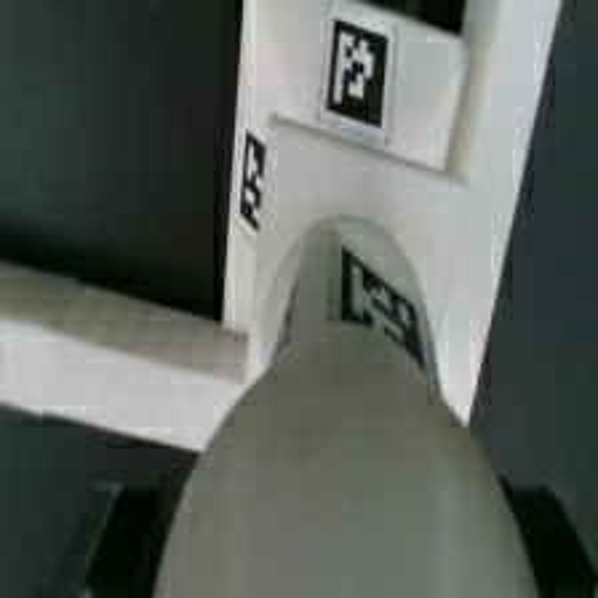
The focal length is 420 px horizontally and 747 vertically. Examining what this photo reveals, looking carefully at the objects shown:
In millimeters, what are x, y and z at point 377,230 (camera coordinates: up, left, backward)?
(10, -20, -115)

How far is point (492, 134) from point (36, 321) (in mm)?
174

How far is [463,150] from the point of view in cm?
15.7

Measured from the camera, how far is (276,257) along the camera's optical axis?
11.9 centimetres

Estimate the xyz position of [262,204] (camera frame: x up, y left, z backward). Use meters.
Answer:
(0.014, 0.011, -0.116)

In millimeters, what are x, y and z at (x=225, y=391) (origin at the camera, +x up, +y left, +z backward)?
(-22, 31, -169)

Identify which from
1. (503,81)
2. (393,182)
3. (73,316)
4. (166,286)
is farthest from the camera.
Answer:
(166,286)

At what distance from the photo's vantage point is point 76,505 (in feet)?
0.70

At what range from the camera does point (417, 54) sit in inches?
6.32

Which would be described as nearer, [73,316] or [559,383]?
[73,316]

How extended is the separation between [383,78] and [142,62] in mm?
95

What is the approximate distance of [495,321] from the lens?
20.0cm

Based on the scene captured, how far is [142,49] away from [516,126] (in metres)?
0.14

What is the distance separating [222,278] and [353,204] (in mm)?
90

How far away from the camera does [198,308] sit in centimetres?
19.3

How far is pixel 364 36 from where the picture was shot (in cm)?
15.8

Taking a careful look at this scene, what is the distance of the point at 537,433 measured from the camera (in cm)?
21.4

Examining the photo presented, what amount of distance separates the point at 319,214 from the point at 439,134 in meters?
0.07

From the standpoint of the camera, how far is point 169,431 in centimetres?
17.1

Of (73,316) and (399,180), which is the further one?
(73,316)

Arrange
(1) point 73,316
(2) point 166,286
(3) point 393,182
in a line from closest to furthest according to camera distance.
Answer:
(3) point 393,182, (1) point 73,316, (2) point 166,286

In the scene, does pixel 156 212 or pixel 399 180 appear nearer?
pixel 399 180

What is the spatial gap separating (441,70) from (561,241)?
0.08 metres
